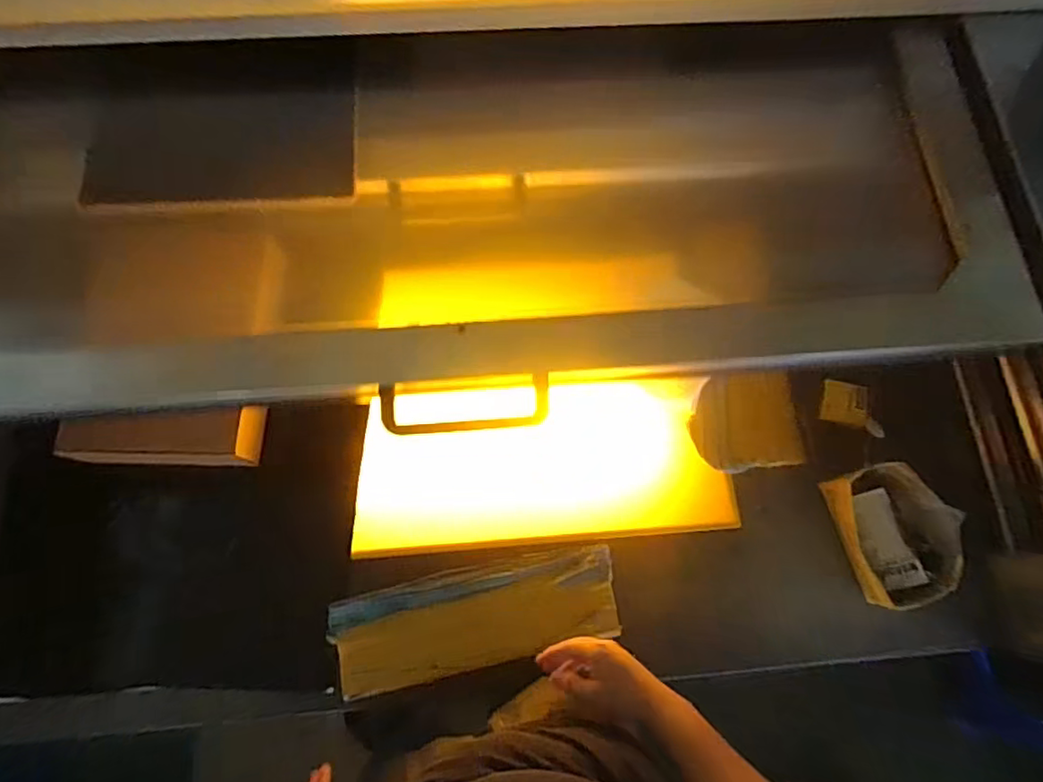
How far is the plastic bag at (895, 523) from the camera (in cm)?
85.6
